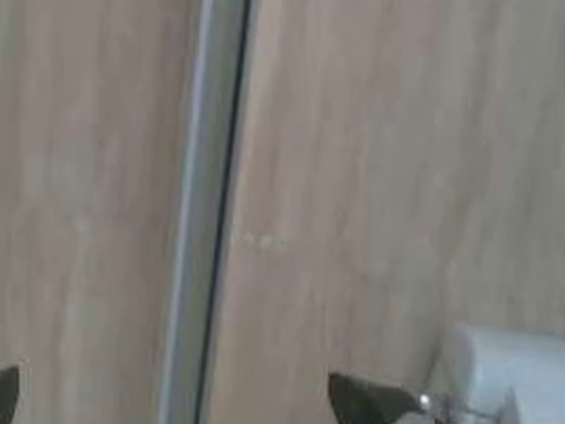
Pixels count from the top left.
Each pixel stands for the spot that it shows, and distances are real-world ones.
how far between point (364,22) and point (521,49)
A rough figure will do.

About 10 in, straight-line.

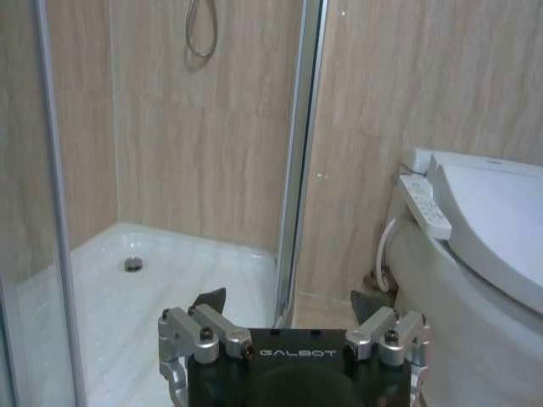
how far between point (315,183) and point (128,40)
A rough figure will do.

About 36 in, straight-line.

